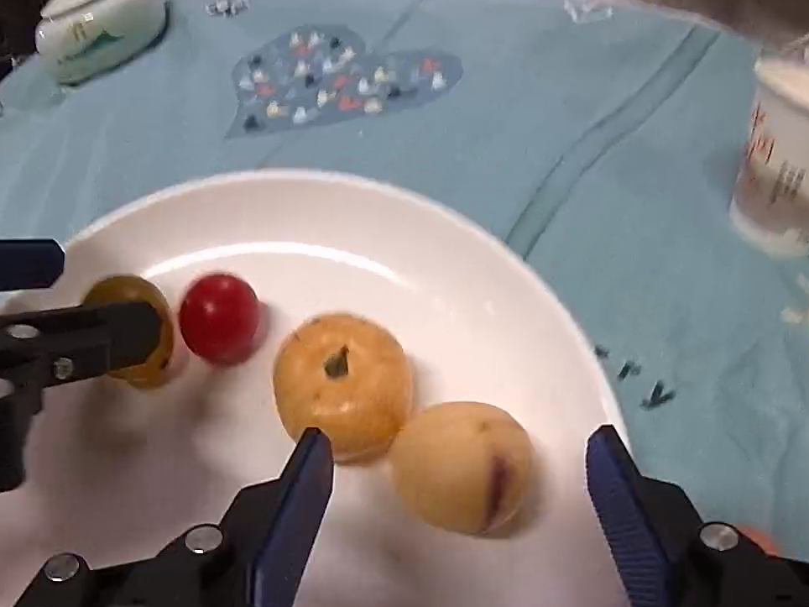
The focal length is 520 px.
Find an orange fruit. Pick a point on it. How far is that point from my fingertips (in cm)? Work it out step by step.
Where the fingertips would meet: at (466, 448), depth ≈ 12.9 cm
Orange fruit: at (341, 384), depth ≈ 14.4 cm
Ahead = object depth - fingertip depth = 14.4 - 12.9 = 1.5 cm
Right of the fingertips ≈ -3.5 cm
Down from the fingertips ≈ -1.4 cm
Straight-line distance = √(ahead² + right² + down²) = √(1.5² + (-3.5)² + (-1.4)²) = 4.1 cm
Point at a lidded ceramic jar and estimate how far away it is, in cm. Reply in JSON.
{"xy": [102, 23], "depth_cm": 31.5}
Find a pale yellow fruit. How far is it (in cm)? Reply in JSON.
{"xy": [461, 468], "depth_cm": 13.0}
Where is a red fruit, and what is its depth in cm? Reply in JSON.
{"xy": [220, 318], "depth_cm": 16.3}
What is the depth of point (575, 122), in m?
0.28
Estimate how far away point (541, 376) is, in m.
0.16
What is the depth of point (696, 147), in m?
0.28
